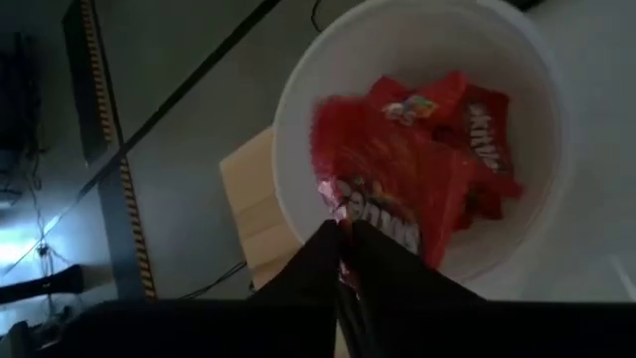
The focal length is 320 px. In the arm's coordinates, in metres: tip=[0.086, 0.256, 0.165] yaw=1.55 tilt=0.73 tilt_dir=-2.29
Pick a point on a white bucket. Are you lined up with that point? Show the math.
White bucket: at (409, 40)
Spot straight below the gripper: (456, 223)
Offset right in the image ~ 0.003 m
Offset up in the image ~ 0.098 m
Image right, in the arm's axes = (cos(yaw), sin(yaw)) = (cos(1.55), sin(1.55)) = (0.021, 1.000)
Image up, in the arm's axes = (-sin(yaw), cos(yaw)) = (-1.000, 0.021)
Move = offset right * image right + offset up * image up = 0.003 * (0.021, 1.000) + 0.098 * (-1.000, 0.021) = (-0.098, 0.005) m
Goal = tip + move = (0.086, 0.256) + (-0.098, 0.005) = (-0.012, 0.261) m
Distance to move = sqrt((-0.098)**2 + 0.005**2) = 0.098 m
Lined up (within 0.02 m)? 0.098 >= 0.02, so no
